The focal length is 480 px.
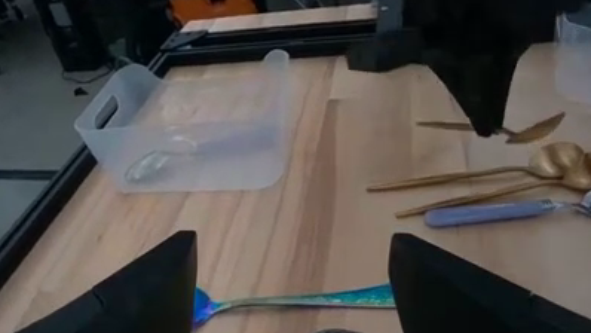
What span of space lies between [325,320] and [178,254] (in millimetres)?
263

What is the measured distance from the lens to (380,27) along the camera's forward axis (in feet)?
2.145

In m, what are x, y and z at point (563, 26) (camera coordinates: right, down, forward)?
(0.255, -0.134, 0.480)

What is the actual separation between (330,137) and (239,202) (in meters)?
0.126

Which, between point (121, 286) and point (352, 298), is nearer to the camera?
point (121, 286)

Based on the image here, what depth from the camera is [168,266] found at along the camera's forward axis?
83 mm

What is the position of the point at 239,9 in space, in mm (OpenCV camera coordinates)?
(-305, -844, 2590)

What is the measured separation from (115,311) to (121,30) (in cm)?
302.6

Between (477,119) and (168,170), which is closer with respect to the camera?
(477,119)

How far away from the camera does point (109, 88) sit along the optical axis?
508mm

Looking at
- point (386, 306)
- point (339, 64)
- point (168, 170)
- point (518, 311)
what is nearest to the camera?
point (518, 311)

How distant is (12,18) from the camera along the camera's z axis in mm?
3957

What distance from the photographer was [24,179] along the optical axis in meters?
2.112

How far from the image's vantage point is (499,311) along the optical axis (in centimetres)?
7.1

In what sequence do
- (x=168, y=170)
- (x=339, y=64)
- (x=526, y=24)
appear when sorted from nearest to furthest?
(x=526, y=24) < (x=168, y=170) < (x=339, y=64)

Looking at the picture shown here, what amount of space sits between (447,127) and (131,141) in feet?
1.019

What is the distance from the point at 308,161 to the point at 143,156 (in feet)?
0.526

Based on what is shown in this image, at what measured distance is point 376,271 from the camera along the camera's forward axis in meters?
0.362

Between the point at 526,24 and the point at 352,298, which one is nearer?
the point at 526,24

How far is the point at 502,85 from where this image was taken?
1.168 feet

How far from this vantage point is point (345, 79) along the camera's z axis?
0.605 m

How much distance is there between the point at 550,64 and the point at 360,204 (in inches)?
12.20

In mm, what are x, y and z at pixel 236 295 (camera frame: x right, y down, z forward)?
(-45, 97, 359)
